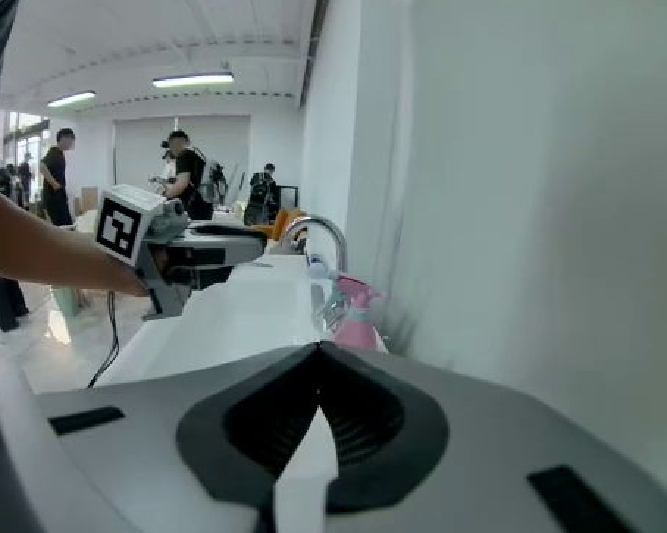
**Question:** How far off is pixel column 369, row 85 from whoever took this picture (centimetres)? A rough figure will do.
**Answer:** Depth: 54 centimetres.

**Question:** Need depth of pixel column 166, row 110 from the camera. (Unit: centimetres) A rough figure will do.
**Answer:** Looks like 274 centimetres.

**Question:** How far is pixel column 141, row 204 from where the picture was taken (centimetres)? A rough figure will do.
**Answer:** Roughly 17 centimetres.

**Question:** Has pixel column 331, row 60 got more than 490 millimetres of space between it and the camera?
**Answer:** Yes

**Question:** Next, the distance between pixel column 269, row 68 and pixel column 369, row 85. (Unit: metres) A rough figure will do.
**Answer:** It's about 2.92 metres.

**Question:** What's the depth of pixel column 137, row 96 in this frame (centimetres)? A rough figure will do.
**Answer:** Approximately 244 centimetres.

